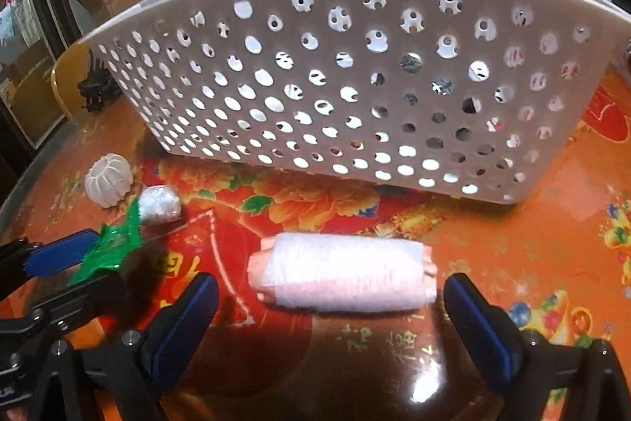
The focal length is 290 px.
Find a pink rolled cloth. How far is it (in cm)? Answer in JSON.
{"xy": [349, 271], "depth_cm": 10.9}
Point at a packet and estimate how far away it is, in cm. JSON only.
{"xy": [115, 244], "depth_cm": 11.7}
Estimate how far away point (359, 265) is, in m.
0.109
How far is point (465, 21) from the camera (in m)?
0.068
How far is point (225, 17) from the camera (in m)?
0.087
